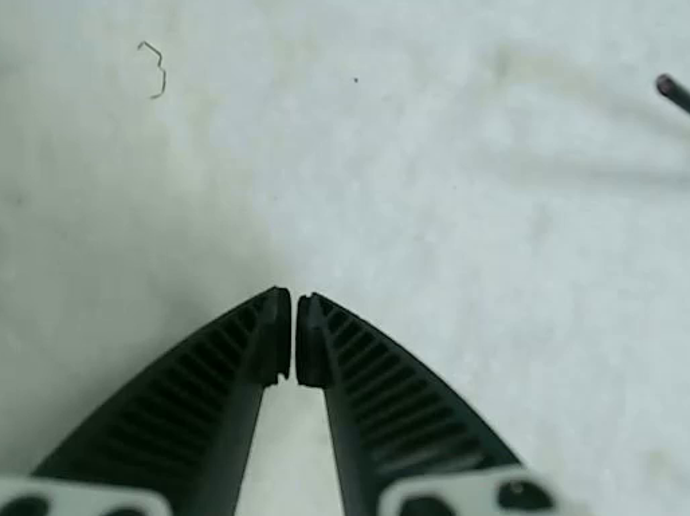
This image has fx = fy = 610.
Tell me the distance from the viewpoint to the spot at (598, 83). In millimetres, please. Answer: 156
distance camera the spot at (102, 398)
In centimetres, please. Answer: 13.5
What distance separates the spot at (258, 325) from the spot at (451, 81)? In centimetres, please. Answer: 7.8
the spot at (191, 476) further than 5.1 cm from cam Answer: Yep
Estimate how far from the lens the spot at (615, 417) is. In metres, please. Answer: 0.153
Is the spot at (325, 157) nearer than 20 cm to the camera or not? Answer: Yep
